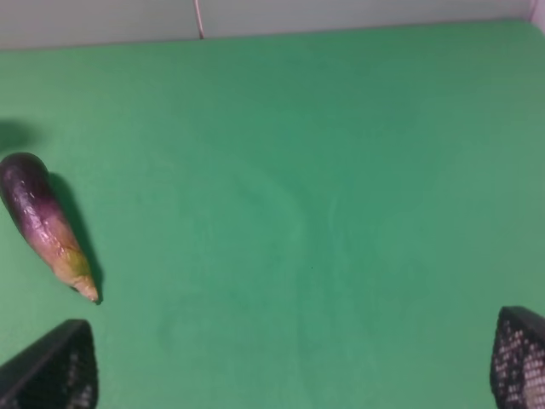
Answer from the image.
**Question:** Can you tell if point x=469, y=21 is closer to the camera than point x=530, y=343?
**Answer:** no

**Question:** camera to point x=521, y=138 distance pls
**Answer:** 52.8 centimeters

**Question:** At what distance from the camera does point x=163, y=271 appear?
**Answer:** 43.5 centimeters

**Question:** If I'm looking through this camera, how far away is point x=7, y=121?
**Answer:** 57.3 centimeters

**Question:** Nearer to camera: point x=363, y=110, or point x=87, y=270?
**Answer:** point x=87, y=270

